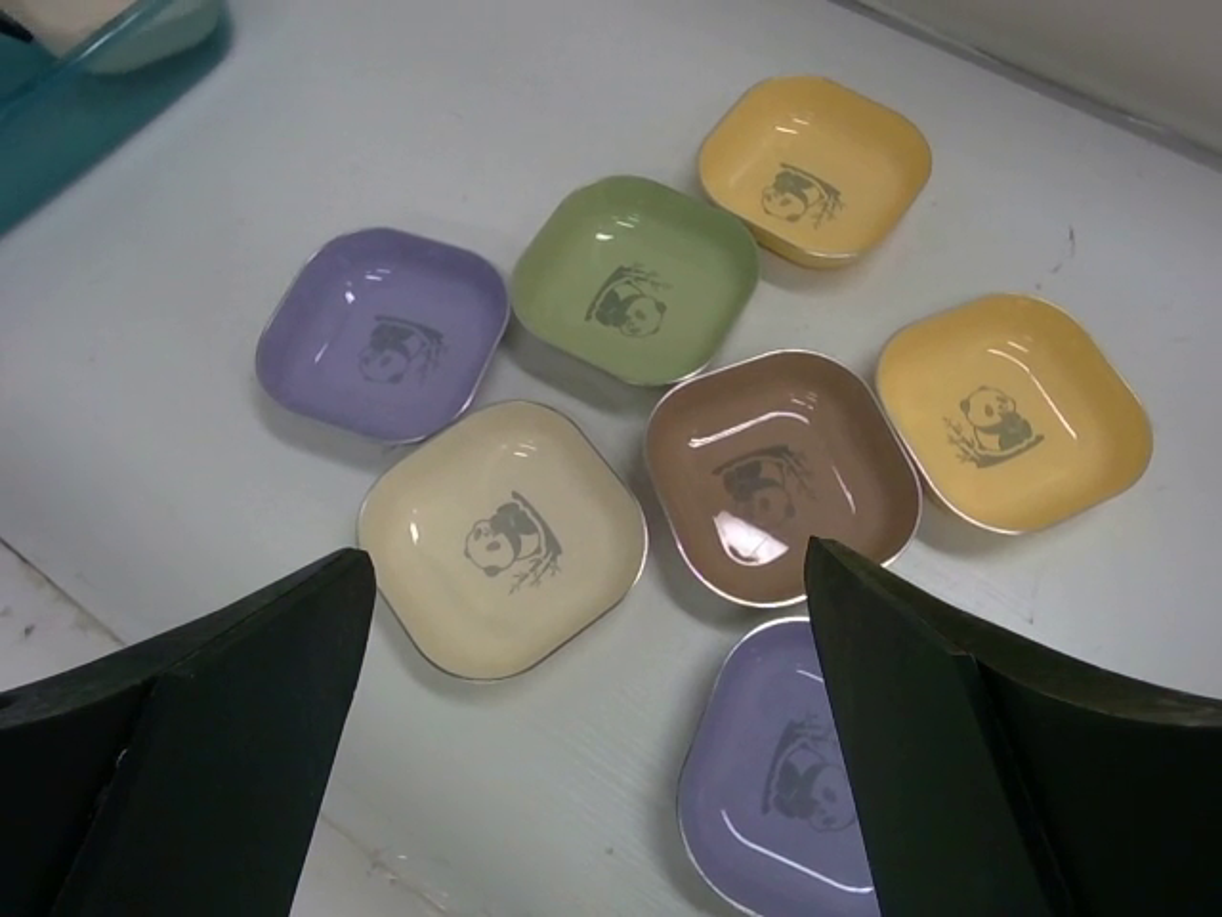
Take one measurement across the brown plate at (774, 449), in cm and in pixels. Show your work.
Real span ≈ 14.1 cm
Edges: (670, 523), (888, 426)
Apparent span = √((888 − 670)² + (523 − 426)²) = 239 px
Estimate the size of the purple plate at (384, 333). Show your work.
Real span ≈ 13.4 cm
Edges: (285, 299), (486, 366)
Apparent span = √((486 − 285)² + (366 − 299)²) = 212 px
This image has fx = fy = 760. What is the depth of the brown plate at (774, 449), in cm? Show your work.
Distance from the camera = focal length × real span ÷ apparent span = 760 × 14.1 ÷ 239 = 44.8 cm
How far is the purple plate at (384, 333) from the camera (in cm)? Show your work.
Distance from the camera = focal length × real span ÷ apparent span = 760 × 13.4 ÷ 212 = 48.0 cm
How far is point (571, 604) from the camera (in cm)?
43.3
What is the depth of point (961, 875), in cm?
8.4
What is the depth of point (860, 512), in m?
0.442
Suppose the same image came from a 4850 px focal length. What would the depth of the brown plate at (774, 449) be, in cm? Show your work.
Distance from the camera = focal length × real span ÷ apparent span = 4850 × 14.1 ÷ 239 = 286.1 cm
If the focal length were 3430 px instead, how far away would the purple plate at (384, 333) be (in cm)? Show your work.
Distance from the camera = focal length × real span ÷ apparent span = 3430 × 13.4 ÷ 212 = 216.8 cm
